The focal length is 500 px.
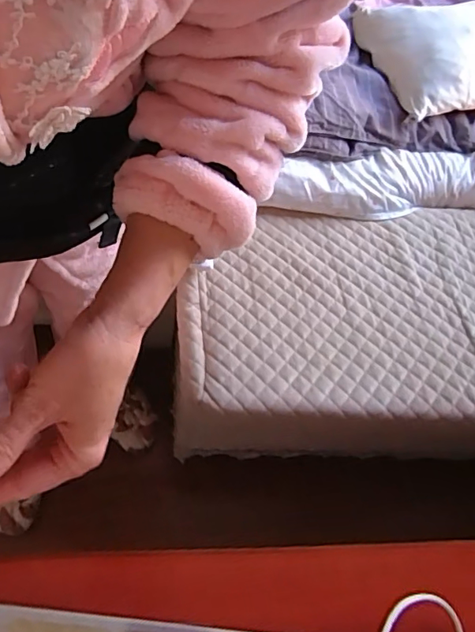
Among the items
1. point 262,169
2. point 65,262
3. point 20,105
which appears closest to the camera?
point 20,105

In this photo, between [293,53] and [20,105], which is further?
[293,53]

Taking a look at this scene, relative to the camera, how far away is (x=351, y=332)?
32.52 inches

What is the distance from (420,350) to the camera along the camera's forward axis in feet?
2.73

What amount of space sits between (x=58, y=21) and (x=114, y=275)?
0.538 feet

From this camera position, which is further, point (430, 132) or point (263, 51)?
point (430, 132)

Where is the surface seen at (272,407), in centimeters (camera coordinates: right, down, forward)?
(4.2, 11.6, 76.2)

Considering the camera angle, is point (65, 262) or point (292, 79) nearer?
point (292, 79)

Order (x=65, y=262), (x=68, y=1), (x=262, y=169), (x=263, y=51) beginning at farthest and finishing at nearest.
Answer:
(x=65, y=262)
(x=262, y=169)
(x=263, y=51)
(x=68, y=1)

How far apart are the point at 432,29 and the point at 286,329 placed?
0.67m

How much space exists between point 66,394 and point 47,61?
0.18 meters

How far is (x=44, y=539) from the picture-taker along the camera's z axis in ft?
3.44

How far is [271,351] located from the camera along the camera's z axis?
2.594 feet

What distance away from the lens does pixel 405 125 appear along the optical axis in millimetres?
920

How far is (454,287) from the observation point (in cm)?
88.9

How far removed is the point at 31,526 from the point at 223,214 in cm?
97.6

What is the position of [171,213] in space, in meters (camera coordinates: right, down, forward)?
(-0.039, -0.061, 0.283)

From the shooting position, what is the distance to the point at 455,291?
88.8 cm

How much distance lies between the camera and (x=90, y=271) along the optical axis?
52.2 cm

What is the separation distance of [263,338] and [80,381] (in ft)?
1.75

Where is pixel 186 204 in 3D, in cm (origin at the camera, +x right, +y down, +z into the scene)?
(-3.0, -6.6, 28.2)

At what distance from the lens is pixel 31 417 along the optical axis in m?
0.28

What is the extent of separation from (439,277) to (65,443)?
749mm
